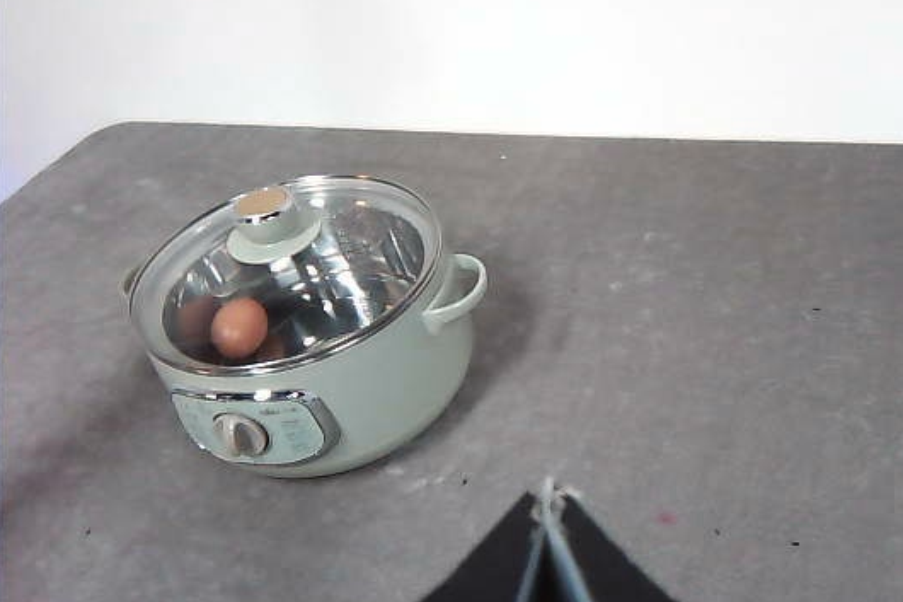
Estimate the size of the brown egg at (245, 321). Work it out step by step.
Real size ~ 4.9 cm
Opposite edges: (218, 349), (261, 306)
Size in the image = sqrt((261 - 218)**2 + (349 - 306)**2) = 61 px
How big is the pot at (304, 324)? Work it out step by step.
Real size ~ 22.8 cm
Opposite edges: (170, 393), (457, 254)
Size in the image = sqrt((457 - 170)**2 + (393 - 254)**2) = 319 px
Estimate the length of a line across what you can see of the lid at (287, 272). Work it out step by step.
Real size ~ 23.4 cm
Opposite edges: (138, 329), (434, 217)
Size in the image = sqrt((434 - 138)**2 + (329 - 217)**2) = 316 px
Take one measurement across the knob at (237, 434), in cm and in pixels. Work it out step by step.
Real size ~ 3.6 cm
Opposite edges: (217, 434), (266, 434)
Size in the image = 266 - 217 = 49 px
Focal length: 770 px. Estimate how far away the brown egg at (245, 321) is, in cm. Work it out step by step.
Distance = focal length * real size / size in the image = 770 * 4.9 / 61 = 61.9 cm
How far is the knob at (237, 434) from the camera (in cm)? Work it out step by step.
Distance = focal length * real size / size in the image = 770 * 3.6 / 49 = 56.6 cm
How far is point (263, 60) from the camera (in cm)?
97.8
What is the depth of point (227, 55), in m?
0.985
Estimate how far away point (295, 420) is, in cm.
53.4
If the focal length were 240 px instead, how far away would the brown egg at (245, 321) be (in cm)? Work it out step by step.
Distance = focal length * real size / size in the image = 240 * 4.9 / 61 = 19.3 cm
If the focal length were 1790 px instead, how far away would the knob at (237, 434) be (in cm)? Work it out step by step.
Distance = focal length * real size / size in the image = 1790 * 3.6 / 49 = 131.5 cm
